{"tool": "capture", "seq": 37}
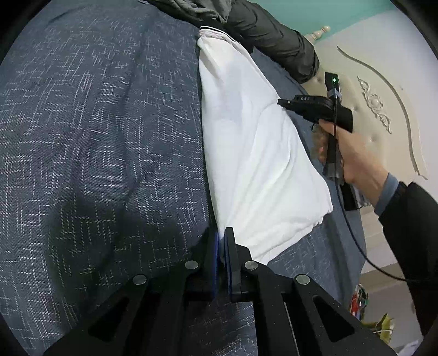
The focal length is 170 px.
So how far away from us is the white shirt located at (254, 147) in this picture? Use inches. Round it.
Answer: 6 inches
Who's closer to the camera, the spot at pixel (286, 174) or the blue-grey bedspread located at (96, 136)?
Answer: the blue-grey bedspread located at (96, 136)
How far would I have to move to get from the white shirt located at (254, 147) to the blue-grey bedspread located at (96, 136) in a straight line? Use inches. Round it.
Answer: 5 inches
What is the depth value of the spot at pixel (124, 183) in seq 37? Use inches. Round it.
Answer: 3 inches
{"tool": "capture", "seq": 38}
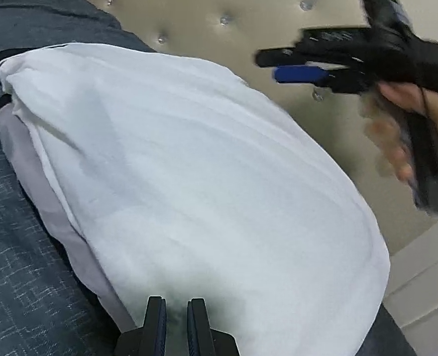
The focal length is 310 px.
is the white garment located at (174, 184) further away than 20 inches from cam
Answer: nope
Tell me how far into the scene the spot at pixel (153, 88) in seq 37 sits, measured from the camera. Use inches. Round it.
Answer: 5 inches
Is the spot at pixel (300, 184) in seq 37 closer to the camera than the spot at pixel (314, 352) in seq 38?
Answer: nope
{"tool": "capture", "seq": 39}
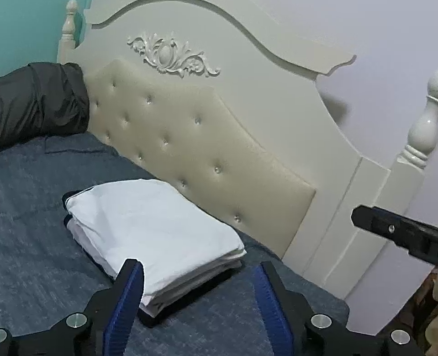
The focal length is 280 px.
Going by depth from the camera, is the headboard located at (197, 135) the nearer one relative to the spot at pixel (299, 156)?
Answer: nope
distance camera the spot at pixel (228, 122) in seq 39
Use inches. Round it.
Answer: 26 inches
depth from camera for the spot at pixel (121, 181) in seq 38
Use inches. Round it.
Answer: 6 inches
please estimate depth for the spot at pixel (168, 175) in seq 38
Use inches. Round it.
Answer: 6 inches
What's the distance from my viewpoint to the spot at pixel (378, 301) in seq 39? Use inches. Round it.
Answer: 24 inches
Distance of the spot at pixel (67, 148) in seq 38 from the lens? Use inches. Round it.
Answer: 6 inches
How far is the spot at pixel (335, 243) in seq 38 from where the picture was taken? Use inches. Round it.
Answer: 7 inches
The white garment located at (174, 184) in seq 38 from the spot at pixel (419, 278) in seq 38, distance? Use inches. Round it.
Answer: 17 inches
